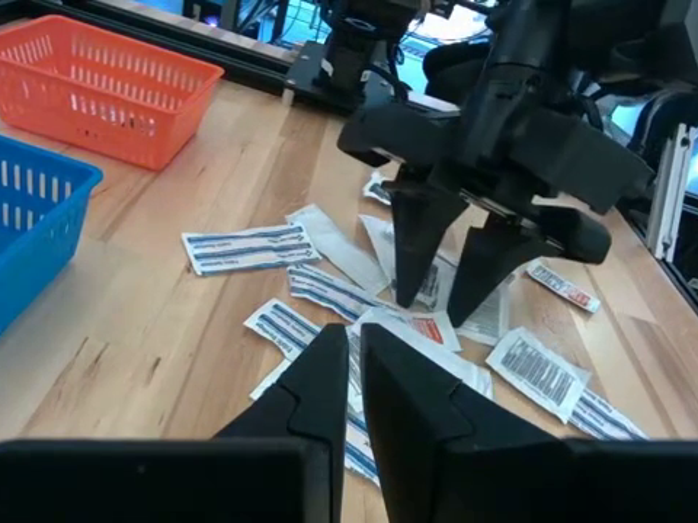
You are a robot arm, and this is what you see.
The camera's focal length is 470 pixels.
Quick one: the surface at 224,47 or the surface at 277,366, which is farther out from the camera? surface at 224,47
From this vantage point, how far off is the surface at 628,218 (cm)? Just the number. 57.7
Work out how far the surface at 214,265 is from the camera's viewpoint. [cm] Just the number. 29.4
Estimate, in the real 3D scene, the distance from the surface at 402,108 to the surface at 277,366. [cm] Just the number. 15.4
